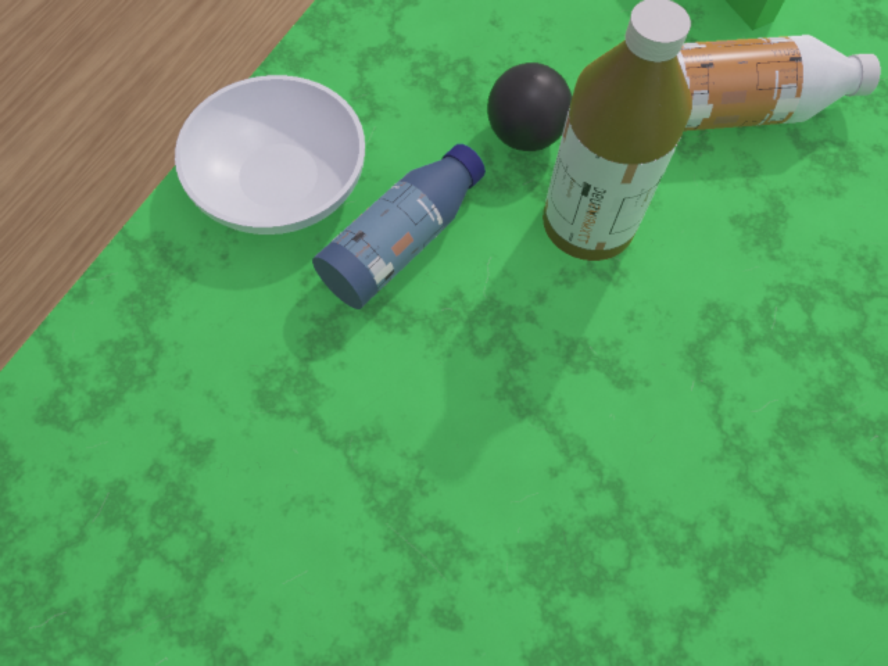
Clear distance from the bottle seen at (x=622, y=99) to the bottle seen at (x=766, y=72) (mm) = 47
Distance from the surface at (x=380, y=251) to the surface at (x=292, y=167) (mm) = 124
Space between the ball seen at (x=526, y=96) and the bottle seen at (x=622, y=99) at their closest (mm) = 22
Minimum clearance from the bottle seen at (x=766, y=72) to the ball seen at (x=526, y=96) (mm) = 61
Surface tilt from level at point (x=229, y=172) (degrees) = 21
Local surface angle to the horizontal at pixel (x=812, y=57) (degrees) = 13
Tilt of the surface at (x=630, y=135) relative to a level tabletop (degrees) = 61
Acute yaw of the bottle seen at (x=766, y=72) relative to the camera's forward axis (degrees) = 80
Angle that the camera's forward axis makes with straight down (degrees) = 25
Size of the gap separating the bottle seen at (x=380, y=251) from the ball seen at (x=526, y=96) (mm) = 30
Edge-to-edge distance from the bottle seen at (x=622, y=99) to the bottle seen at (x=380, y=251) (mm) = 46
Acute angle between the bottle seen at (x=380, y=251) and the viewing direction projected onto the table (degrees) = 38
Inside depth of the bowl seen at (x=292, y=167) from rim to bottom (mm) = 32
